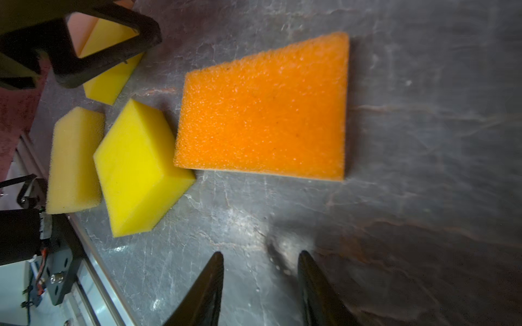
Operator: Any idea how wide the orange sponge is?
Robot: Edge to edge, the orange sponge spans 6.8 centimetres.
